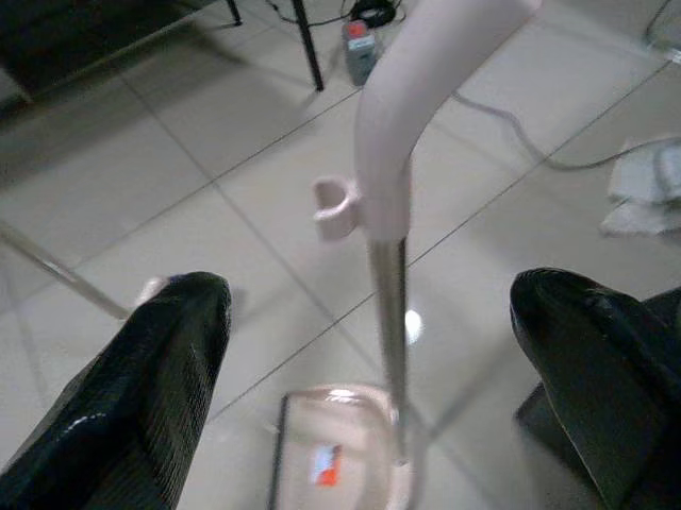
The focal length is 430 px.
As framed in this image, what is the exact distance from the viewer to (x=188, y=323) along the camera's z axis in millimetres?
75

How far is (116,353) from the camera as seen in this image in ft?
0.209

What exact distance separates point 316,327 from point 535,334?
2.614 ft

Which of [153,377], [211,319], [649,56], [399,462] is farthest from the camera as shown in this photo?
[649,56]

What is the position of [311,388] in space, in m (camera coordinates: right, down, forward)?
(-0.056, 0.258, 0.805)

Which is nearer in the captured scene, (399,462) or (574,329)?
(574,329)

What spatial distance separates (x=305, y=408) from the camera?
77.3cm

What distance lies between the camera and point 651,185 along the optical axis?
878 mm

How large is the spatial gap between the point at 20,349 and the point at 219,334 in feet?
3.634

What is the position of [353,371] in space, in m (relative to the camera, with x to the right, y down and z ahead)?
(0.024, 0.227, 0.808)

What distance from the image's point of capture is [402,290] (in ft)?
0.826

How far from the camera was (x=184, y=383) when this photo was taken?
0.238 ft

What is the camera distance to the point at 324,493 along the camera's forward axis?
0.695 meters

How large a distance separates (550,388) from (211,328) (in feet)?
0.232

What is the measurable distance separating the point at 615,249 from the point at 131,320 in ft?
3.167

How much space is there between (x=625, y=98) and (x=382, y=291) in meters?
1.119

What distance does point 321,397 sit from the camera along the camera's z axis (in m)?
0.781

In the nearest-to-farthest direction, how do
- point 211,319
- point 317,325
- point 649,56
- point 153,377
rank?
point 153,377, point 211,319, point 317,325, point 649,56

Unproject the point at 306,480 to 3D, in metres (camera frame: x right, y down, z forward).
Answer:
(-0.056, 0.381, 0.710)

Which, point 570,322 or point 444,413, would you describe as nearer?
point 570,322

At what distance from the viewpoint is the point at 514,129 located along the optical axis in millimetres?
1063

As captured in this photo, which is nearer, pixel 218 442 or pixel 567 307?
pixel 567 307

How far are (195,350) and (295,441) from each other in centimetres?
74.2
